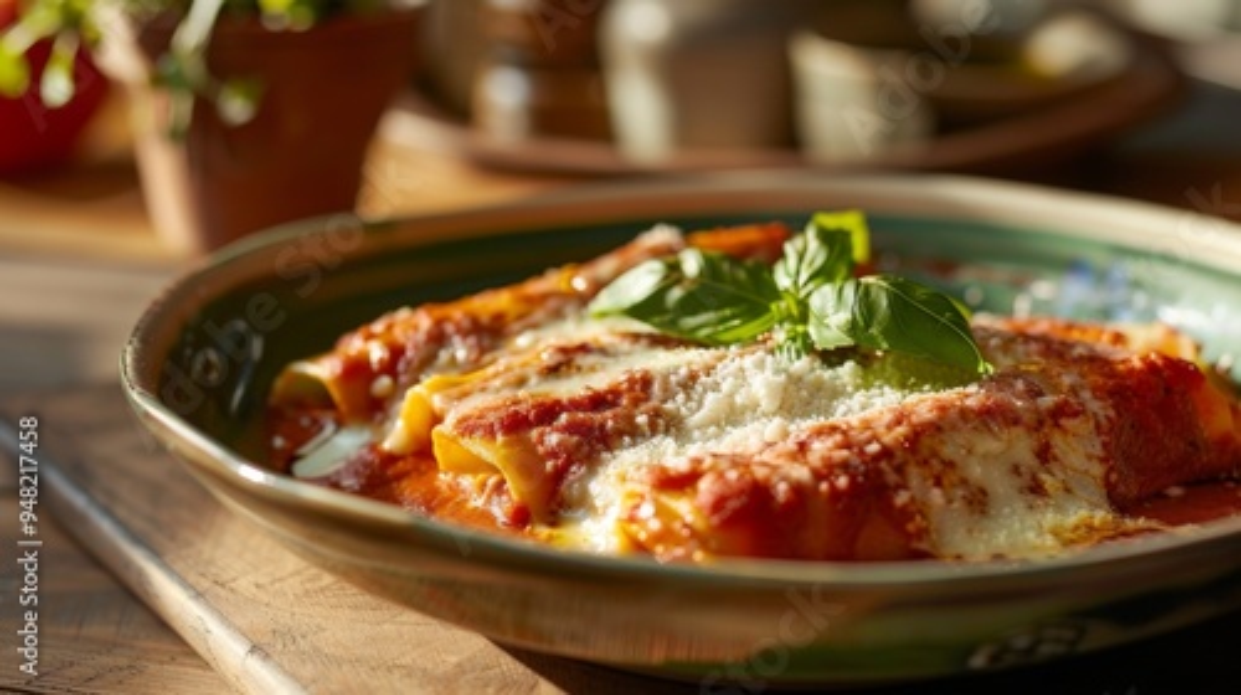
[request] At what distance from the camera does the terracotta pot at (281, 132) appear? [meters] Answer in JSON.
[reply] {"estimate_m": 0.828}
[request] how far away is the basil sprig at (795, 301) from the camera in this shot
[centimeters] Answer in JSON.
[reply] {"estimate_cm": 59.4}
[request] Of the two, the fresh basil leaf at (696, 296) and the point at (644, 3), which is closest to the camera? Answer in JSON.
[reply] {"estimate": "fresh basil leaf at (696, 296)"}
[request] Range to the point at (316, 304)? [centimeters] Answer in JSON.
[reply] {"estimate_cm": 67.7}
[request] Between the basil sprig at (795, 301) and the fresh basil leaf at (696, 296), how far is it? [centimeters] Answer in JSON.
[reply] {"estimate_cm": 2.3}
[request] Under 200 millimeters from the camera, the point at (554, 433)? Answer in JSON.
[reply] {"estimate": false}
